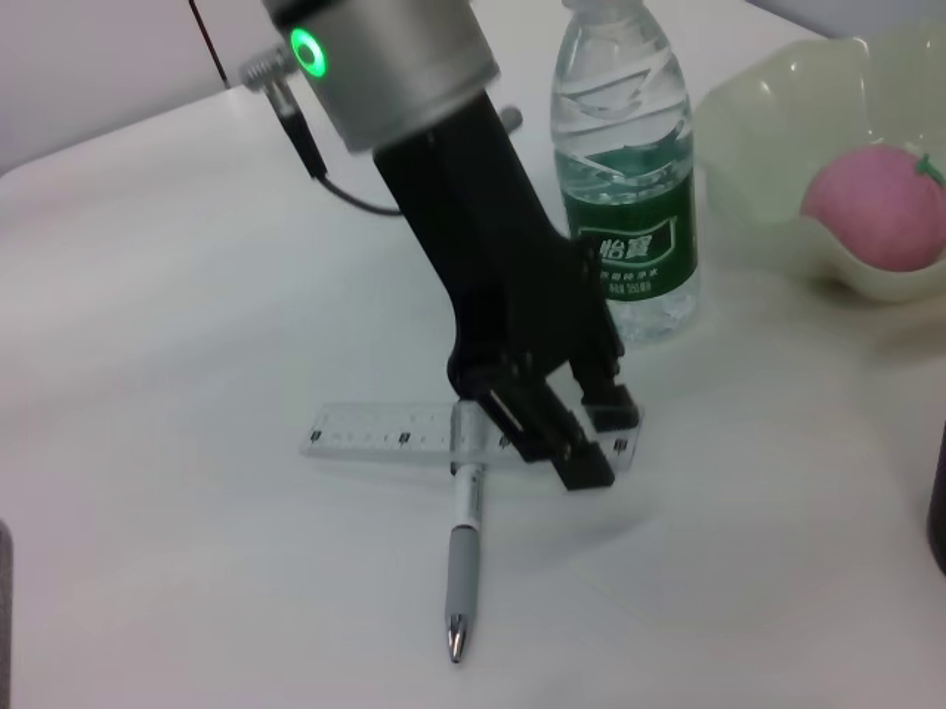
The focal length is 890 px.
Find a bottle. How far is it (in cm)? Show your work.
Location: (623, 118)
Edge pixels: (558, 173), (692, 167)
Span in the image = √((692 − 558)² + (173 − 167)²) = 134 px
Actual span ≈ 5.6 cm
Distance from the camera = focal length × actual span ÷ span in the image = 890 × 5.6 ÷ 134 = 37.2 cm
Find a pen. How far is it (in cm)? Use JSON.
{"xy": [464, 538], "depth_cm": 35.5}
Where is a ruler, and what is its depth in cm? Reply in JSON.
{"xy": [408, 435], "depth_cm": 41.9}
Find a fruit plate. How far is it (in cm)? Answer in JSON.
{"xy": [822, 99], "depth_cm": 50.6}
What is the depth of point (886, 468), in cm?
35.0
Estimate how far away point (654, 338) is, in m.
0.431
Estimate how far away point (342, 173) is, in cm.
63.1
